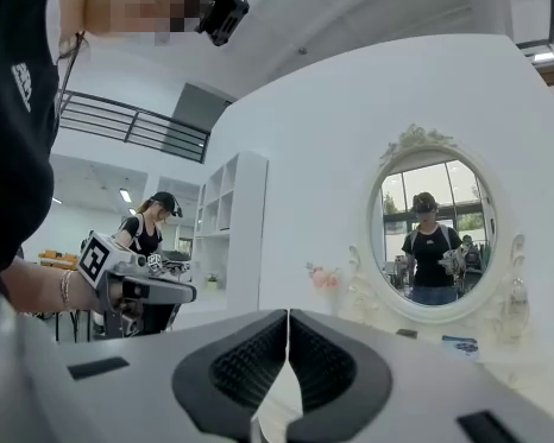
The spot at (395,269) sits 0.59 meters from the camera.
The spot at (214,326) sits 0.08 meters from the camera.
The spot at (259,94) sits 1.95 meters from the camera.
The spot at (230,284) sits 1.14 meters from the camera.
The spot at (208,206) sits 1.70 meters from the camera.
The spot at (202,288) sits 1.62 meters from the camera.
